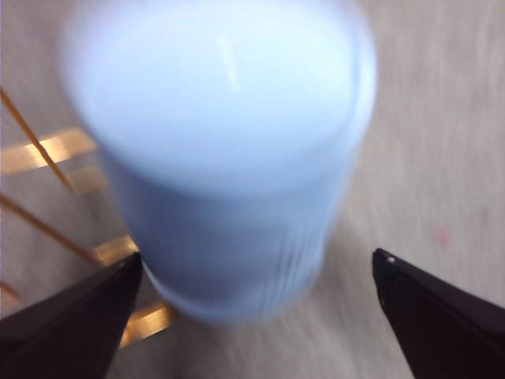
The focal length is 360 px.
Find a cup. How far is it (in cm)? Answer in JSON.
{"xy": [229, 157], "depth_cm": 21.8}
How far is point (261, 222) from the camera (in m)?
0.211
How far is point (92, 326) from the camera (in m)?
0.098
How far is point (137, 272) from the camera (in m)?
0.126
